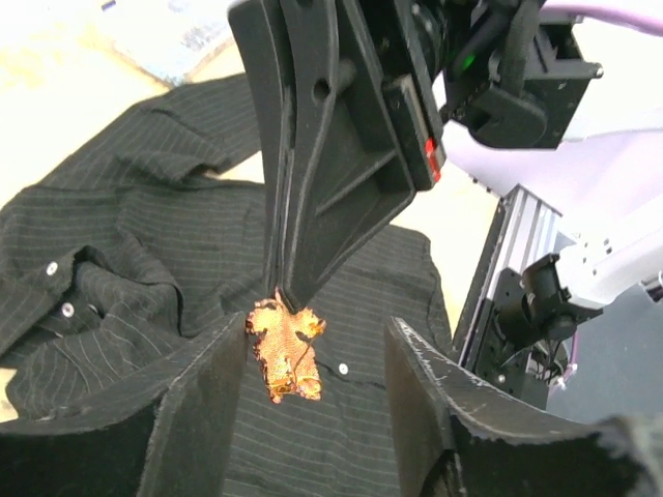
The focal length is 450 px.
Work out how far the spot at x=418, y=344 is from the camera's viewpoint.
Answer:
Roughly 11.4 centimetres
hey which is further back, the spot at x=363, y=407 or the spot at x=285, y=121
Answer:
The spot at x=363, y=407
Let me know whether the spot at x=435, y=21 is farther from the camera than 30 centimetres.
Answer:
No
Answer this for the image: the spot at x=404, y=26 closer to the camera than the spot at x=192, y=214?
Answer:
Yes
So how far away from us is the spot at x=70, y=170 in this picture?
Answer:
Roughly 49.2 centimetres
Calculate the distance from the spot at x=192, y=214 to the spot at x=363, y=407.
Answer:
Roughly 30.3 centimetres
